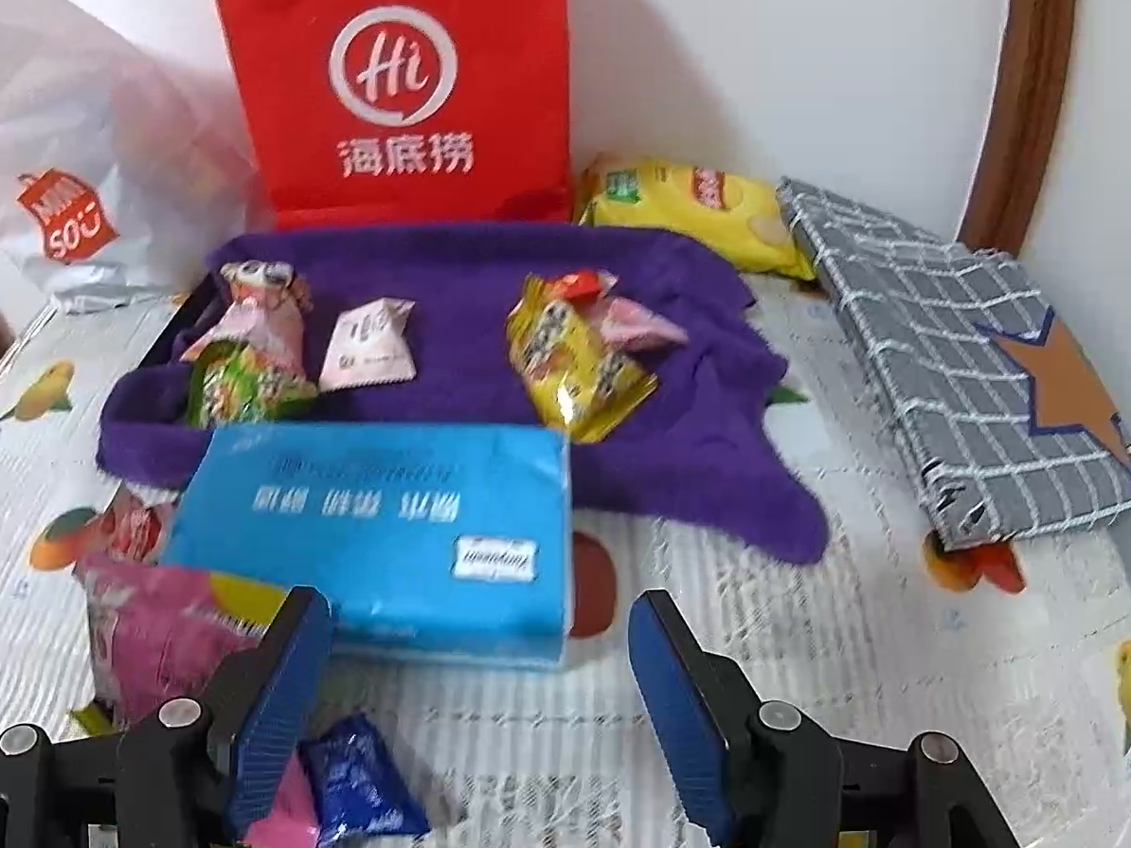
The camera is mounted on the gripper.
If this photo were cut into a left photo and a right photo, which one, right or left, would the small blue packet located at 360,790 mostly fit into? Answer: left
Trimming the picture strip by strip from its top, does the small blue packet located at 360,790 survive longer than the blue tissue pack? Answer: yes
